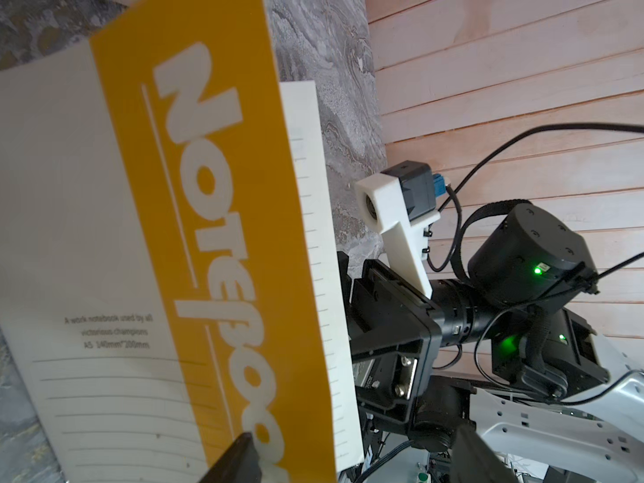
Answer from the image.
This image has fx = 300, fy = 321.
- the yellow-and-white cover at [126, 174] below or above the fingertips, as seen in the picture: above
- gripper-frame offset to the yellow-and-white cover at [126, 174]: left by 7 centimeters, up by 7 centimeters, forward by 3 centimeters
